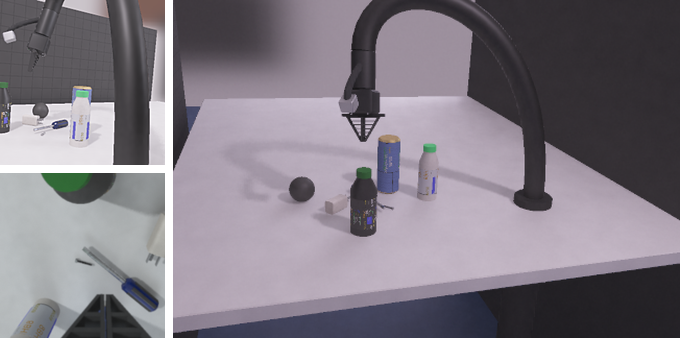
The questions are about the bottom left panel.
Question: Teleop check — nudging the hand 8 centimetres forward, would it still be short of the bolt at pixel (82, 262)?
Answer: yep

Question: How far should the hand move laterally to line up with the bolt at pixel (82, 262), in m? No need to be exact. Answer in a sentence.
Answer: The side offset from the fingertips to the bolt at pixel (82, 262) works out to 0.03 metres to the left.

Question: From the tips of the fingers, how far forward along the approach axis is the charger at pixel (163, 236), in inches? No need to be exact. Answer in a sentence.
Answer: Ignoring sideways offset, the charger at pixel (163, 236) is ahead of the fingertips along the tool axis by 5 inches.

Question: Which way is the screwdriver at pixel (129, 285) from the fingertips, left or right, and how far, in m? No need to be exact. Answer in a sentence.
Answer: The lateral offset of the screwdriver at pixel (129, 285) from the gripper fingertips is 0.04 metres to the right.

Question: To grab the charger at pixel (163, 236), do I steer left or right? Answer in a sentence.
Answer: Measured against the claw, the charger at pixel (163, 236) lies right.

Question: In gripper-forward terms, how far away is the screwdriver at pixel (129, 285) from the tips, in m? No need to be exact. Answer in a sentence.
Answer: Measured along the approach axis, the fingertips are short of the screwdriver at pixel (129, 285) by 0.12 metres.

